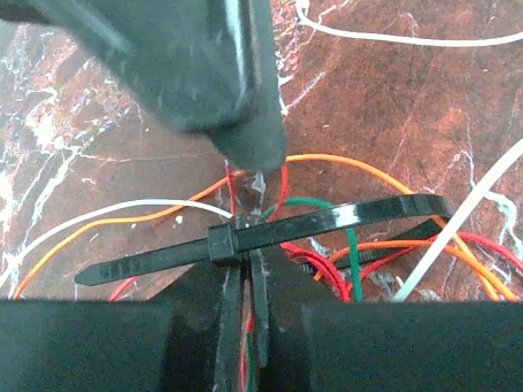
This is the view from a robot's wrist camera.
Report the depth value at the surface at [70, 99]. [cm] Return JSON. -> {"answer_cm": 25.4}
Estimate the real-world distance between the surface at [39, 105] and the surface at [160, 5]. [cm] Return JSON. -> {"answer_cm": 24.2}
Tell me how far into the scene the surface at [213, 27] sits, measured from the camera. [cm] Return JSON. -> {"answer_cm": 6.0}
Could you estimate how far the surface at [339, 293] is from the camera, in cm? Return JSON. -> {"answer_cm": 14.4}
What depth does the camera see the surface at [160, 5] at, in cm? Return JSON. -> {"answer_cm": 6.1}
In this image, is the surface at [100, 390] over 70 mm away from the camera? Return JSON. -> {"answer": false}
